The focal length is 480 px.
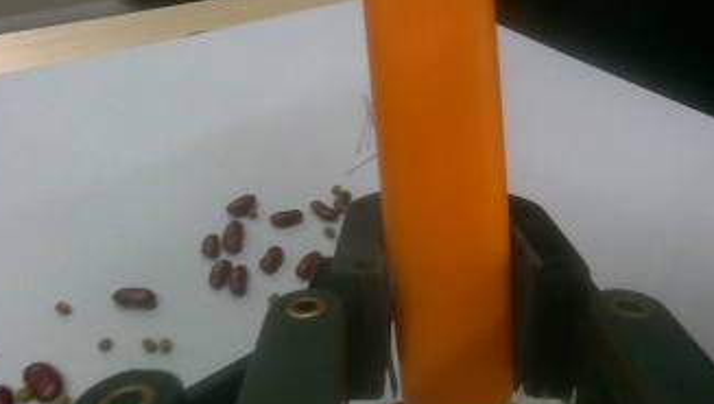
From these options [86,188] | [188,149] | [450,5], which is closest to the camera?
[450,5]

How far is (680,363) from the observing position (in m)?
0.056

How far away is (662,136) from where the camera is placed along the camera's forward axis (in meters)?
0.349

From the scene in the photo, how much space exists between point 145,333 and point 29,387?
0.037 meters

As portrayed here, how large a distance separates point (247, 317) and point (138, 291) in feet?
0.144

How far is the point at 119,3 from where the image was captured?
139.7 cm

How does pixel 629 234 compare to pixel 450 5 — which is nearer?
pixel 450 5

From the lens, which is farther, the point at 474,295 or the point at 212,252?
the point at 212,252

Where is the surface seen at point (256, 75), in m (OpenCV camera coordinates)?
(-0.070, -0.090, 0.343)

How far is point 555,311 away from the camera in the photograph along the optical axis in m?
0.074

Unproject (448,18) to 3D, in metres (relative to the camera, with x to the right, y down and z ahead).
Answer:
(0.014, -0.029, 0.073)

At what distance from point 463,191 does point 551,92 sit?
0.347m

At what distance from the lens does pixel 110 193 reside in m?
0.241

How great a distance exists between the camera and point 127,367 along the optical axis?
17.6 centimetres

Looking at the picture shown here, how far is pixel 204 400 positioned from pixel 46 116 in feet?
0.896

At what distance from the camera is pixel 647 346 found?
59 millimetres

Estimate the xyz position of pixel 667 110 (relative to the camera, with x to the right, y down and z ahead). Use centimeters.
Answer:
(26.7, -7.9, 38.5)

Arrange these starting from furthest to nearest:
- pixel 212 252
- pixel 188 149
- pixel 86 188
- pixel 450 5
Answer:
pixel 188 149, pixel 86 188, pixel 212 252, pixel 450 5

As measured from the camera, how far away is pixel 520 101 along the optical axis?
36.4 cm

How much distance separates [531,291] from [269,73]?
1.002ft

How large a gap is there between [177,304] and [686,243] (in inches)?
10.67

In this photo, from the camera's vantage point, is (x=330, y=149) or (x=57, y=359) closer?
(x=57, y=359)

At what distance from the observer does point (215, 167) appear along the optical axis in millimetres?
265
